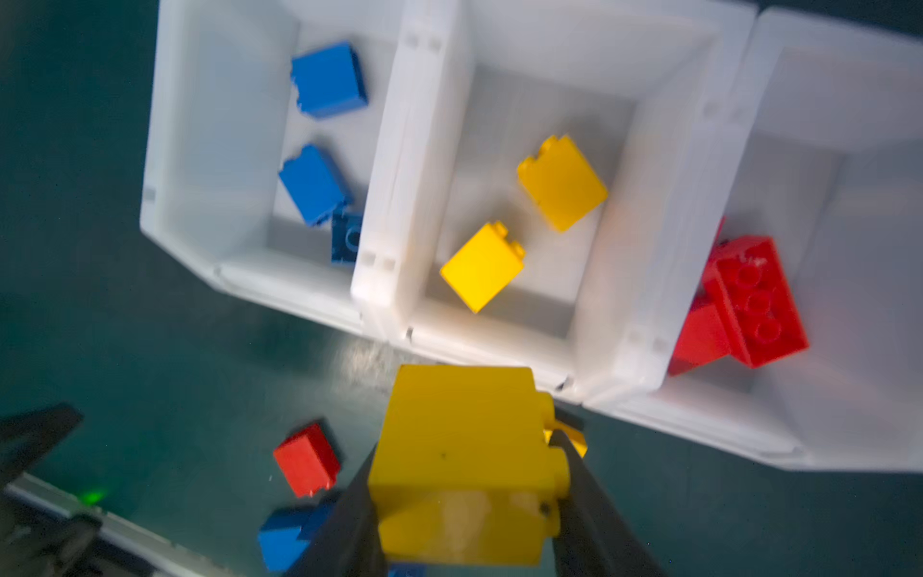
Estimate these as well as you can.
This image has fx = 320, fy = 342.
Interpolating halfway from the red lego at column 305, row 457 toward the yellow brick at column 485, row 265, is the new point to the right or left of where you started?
Right.
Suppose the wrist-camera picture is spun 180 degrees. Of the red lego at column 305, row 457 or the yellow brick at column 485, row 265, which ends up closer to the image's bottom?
The yellow brick.
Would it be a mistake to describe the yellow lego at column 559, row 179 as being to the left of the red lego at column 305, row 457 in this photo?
Yes.
